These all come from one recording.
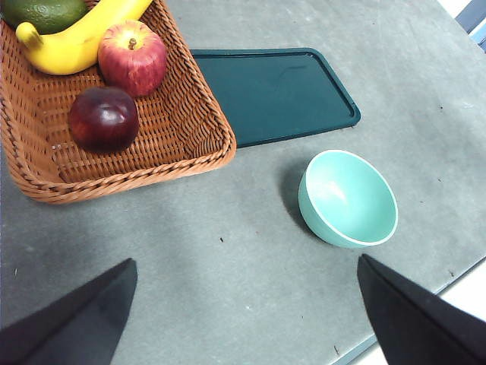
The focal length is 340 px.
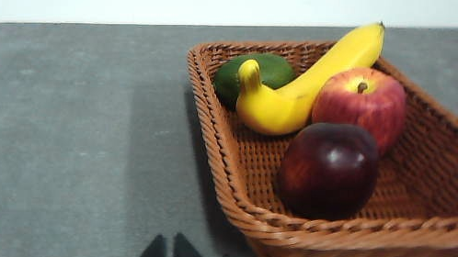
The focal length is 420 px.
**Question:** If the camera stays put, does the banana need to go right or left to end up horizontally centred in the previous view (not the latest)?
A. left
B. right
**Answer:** B

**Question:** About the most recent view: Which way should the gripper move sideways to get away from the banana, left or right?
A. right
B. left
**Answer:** B

